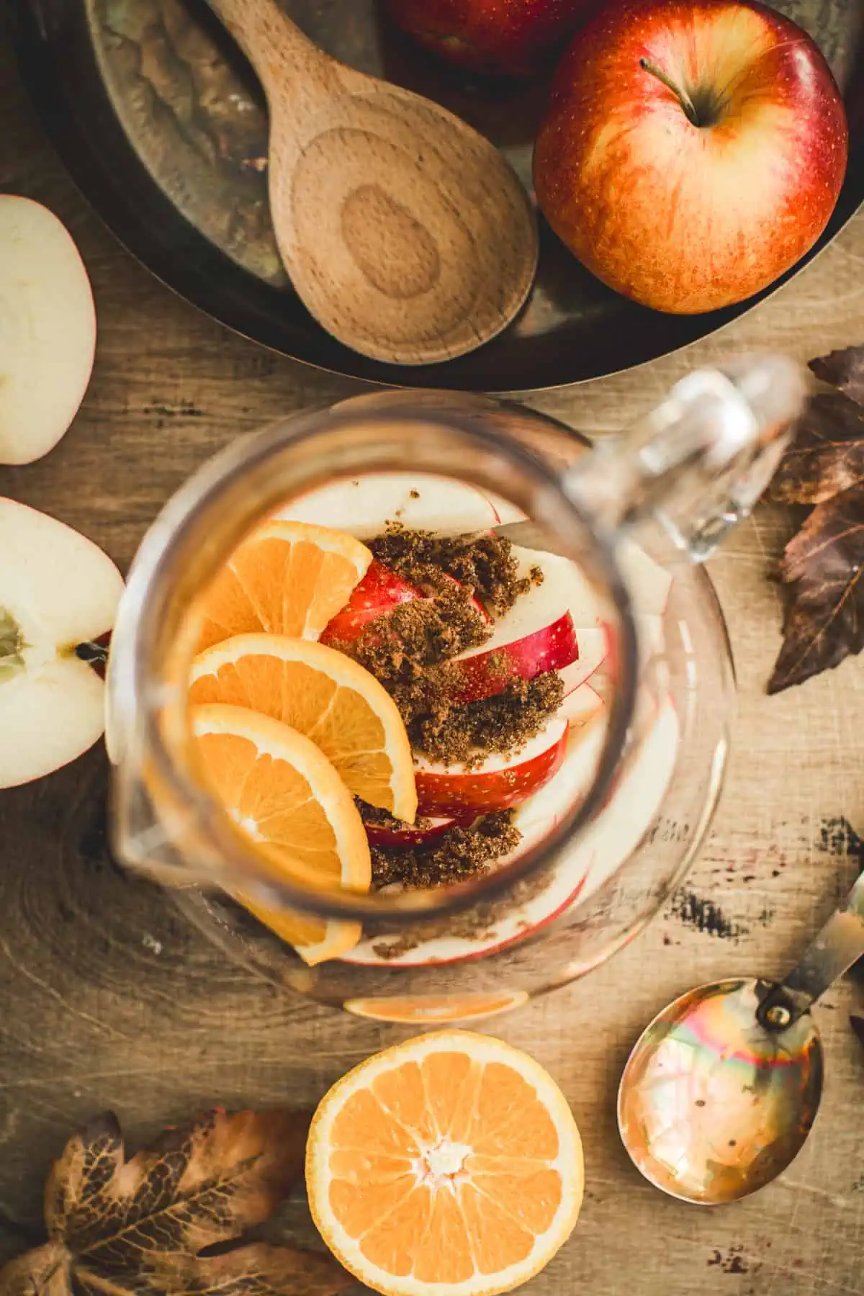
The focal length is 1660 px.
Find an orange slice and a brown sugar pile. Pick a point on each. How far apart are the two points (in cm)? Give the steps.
Orange slice: at (286, 816), depth ≈ 38.7 cm
Brown sugar pile: at (441, 687), depth ≈ 40.4 cm
Difference across the image ≈ 4.7 cm
Depth difference = 40.4 − 38.7 = 1.7 cm
Total distance = √(difference across the image² + depth difference²) = √(4.7² + 1.7²) = 5.0 cm
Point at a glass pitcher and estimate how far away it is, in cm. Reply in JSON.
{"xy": [600, 735], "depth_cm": 40.3}
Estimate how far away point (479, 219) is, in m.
0.493
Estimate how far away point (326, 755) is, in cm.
39.4
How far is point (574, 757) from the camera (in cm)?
41.3
